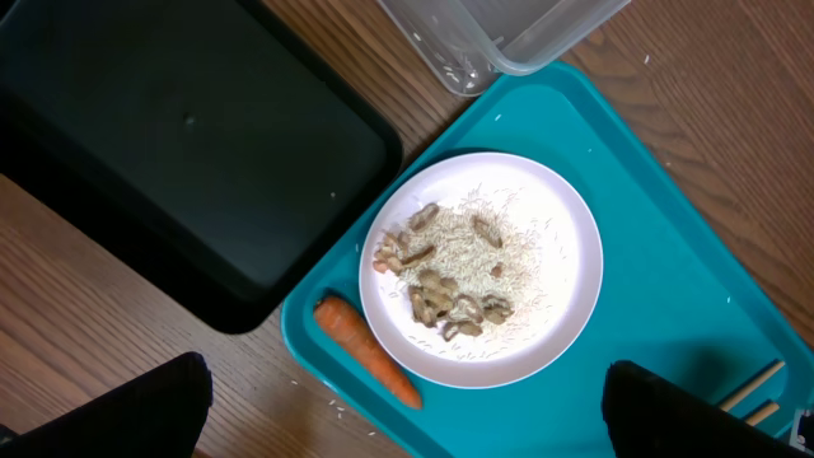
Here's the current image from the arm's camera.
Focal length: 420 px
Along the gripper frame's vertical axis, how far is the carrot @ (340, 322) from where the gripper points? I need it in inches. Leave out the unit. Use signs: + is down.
+4.9
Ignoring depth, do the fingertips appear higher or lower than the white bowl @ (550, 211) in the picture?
lower
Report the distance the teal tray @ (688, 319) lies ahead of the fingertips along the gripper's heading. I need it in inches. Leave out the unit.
8.5
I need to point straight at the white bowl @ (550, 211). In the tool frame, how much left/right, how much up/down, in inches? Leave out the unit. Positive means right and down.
(+4.3, +2.2)
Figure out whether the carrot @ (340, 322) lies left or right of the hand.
left
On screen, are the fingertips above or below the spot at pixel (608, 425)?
above
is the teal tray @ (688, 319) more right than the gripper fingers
yep
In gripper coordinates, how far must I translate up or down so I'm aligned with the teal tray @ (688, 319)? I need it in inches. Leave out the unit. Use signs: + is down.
+6.1
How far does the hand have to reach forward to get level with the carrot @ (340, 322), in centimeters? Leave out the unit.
17.4
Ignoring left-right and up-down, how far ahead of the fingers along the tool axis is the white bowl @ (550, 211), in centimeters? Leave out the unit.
22.3
